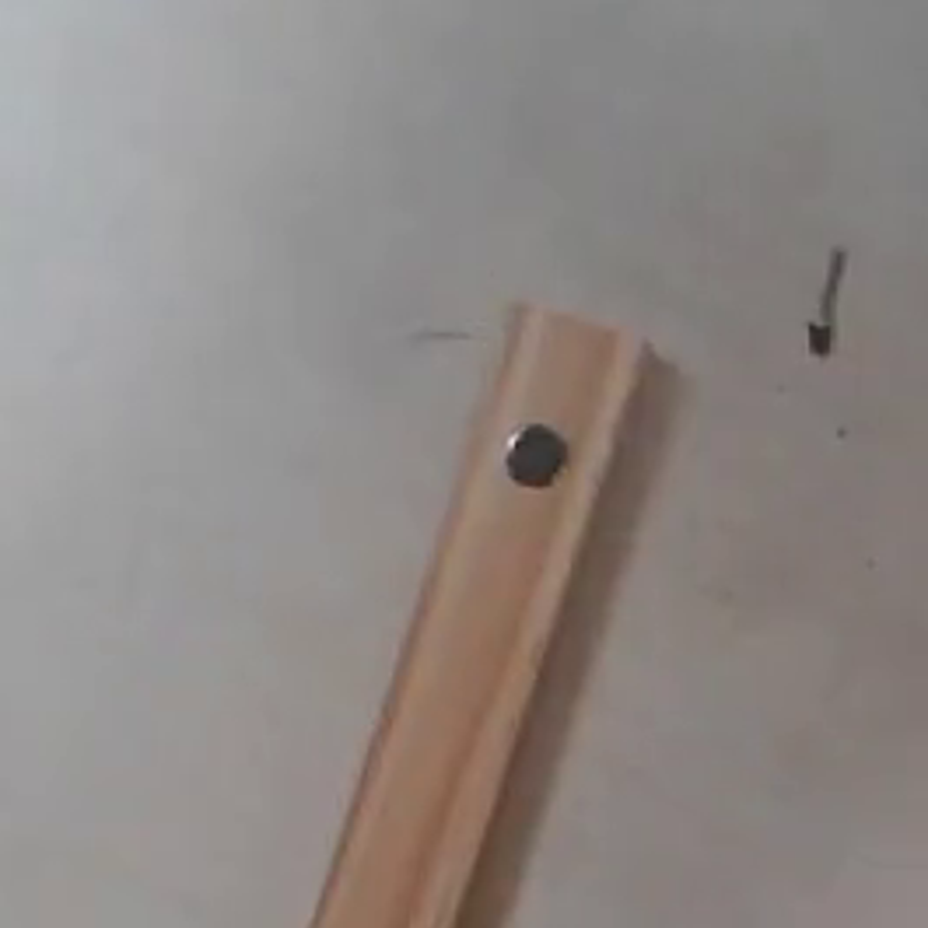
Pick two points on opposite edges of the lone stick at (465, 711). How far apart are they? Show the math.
True size ≈ 1.8 cm
Endpoints: (390, 686), (523, 731)
Size in the image = √((523 - 390)² + (731 - 686)²) = 140 px
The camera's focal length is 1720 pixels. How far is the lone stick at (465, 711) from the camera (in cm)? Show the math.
Distance from the camera = focal length · true size / size in the image = 1720 · 1.8 / 140 = 22.1 cm
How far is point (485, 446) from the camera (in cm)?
21.7
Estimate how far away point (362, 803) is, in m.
0.22
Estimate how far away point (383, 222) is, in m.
0.22
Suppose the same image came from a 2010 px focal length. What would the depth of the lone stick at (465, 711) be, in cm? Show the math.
Distance from the camera = focal length · true size / size in the image = 2010 · 1.8 / 140 = 25.8 cm
